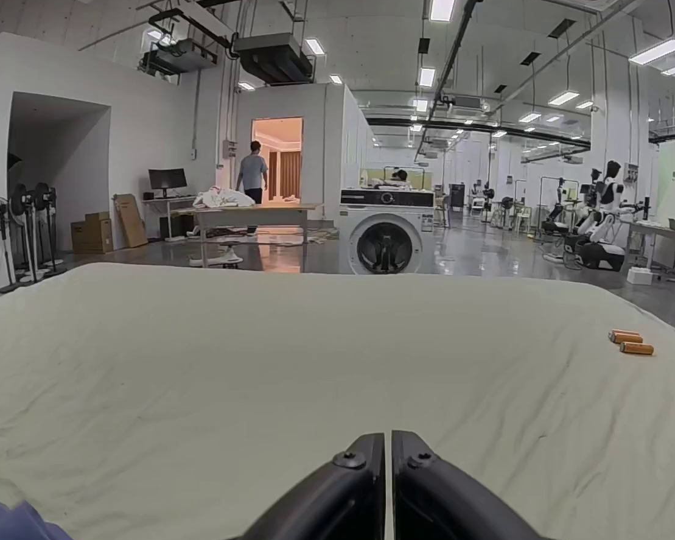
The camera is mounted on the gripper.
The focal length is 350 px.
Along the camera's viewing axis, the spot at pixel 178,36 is 510.7 centimeters out.
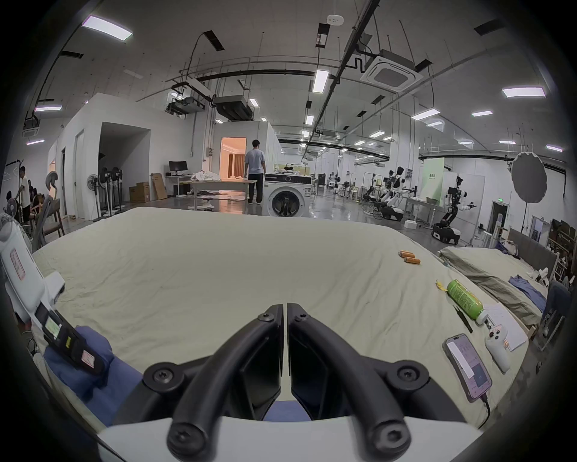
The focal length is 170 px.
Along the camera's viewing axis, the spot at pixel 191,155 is 559.3 centimeters out.
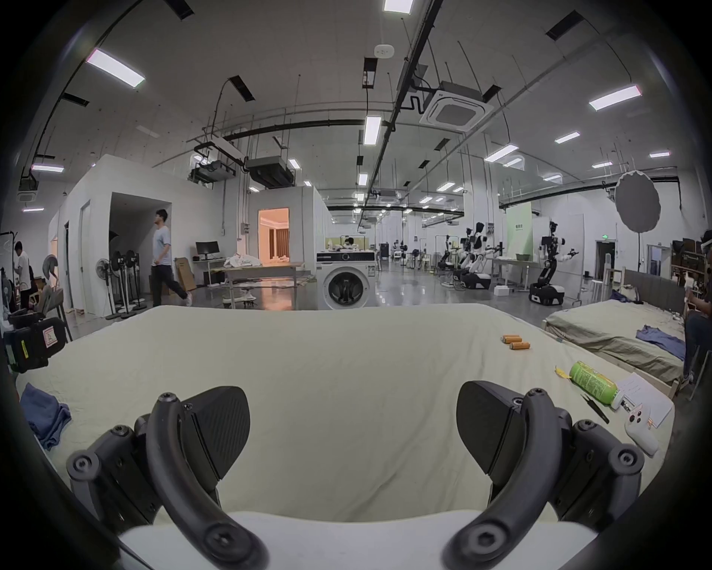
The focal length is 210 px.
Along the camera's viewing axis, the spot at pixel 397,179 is 872.3 centimeters out.
